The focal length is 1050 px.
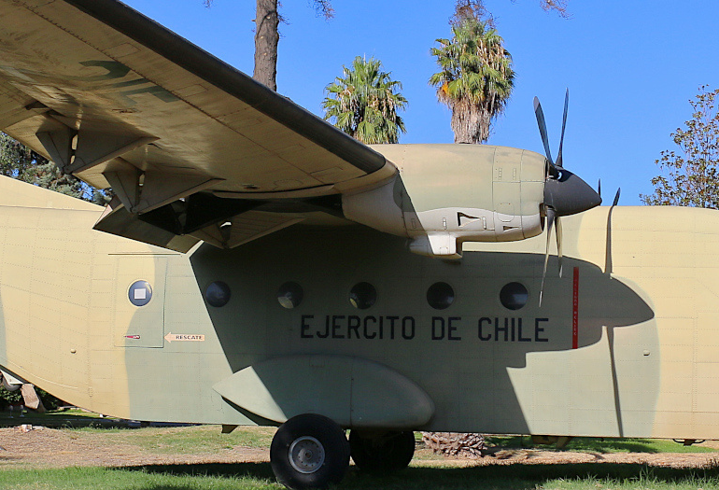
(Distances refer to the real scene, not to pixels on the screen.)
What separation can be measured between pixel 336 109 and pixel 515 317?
660 inches

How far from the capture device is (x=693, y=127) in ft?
108

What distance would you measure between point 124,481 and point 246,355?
6.98 feet

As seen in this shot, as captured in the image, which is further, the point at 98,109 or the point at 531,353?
the point at 531,353

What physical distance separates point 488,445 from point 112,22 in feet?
47.6

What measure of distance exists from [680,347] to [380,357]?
338 cm

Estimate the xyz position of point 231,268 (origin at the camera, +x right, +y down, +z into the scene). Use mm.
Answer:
(-1572, 285, 12629)

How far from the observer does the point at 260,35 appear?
1729 centimetres

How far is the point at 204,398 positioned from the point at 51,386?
196 centimetres

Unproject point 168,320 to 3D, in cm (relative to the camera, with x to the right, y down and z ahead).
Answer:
(-235, 93, 1265)

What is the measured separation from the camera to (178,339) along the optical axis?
12592mm

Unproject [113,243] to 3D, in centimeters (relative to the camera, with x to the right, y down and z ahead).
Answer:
(-310, -2, 1293)

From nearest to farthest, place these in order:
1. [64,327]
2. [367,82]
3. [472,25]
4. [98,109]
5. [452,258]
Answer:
[98,109]
[452,258]
[64,327]
[472,25]
[367,82]

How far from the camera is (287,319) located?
12518 millimetres

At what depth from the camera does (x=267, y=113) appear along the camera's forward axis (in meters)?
8.57

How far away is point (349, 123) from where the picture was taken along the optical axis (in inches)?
1082

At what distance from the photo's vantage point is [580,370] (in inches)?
484

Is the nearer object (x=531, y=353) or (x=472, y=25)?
(x=531, y=353)

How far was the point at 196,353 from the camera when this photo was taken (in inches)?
494

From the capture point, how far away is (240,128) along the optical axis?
8903 mm

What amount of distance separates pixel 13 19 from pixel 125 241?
6.29m

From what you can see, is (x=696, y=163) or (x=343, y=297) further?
(x=696, y=163)

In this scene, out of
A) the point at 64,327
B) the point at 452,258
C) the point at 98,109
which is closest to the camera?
the point at 98,109
